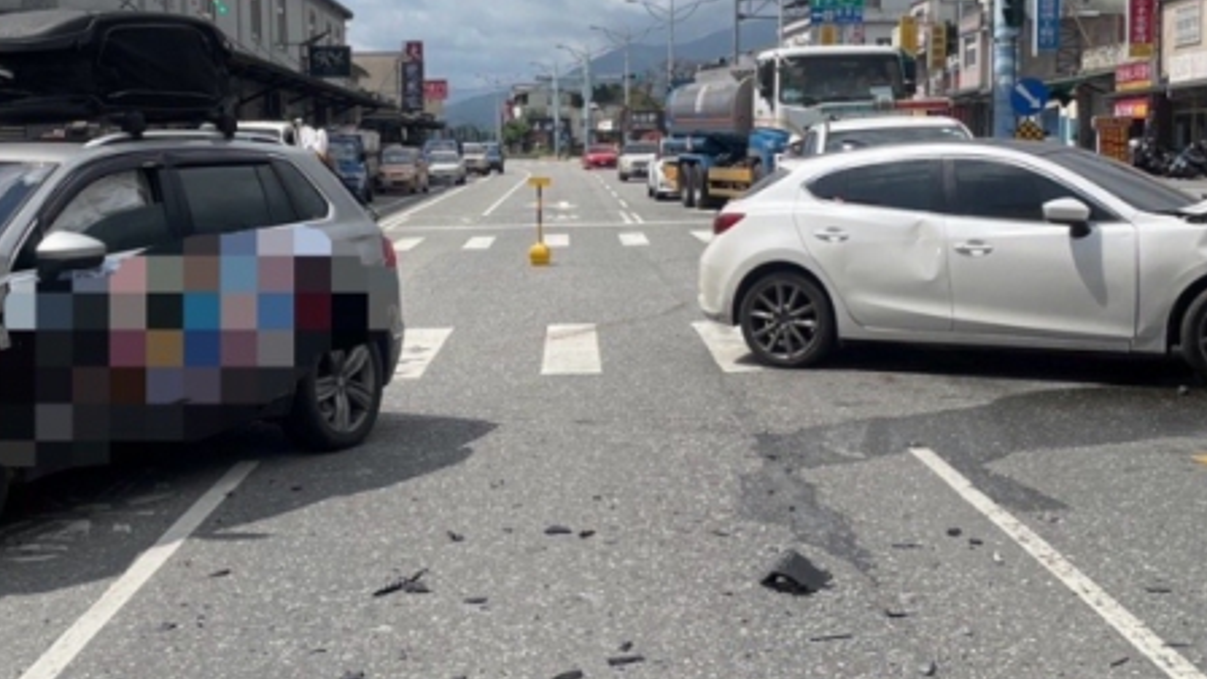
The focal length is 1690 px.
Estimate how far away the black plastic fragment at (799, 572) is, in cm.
633.2
